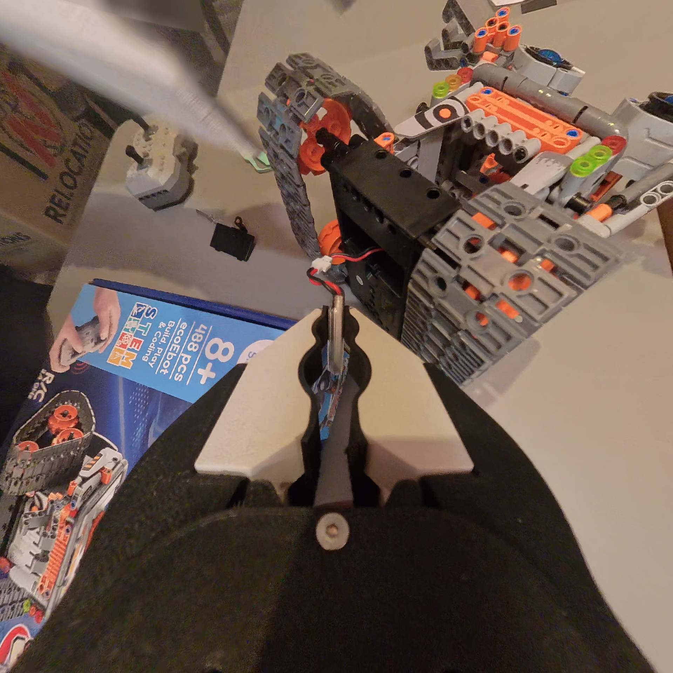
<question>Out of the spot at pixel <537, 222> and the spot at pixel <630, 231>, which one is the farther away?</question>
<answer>The spot at pixel <630, 231>, by depth.</answer>
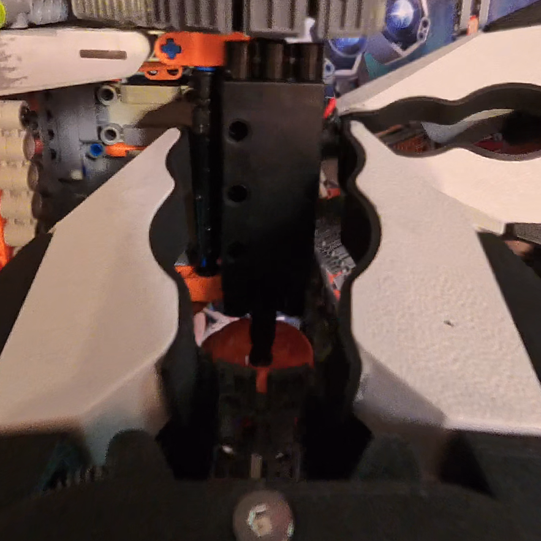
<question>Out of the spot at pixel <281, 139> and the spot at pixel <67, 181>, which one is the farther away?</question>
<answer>The spot at pixel <67, 181>, by depth.</answer>
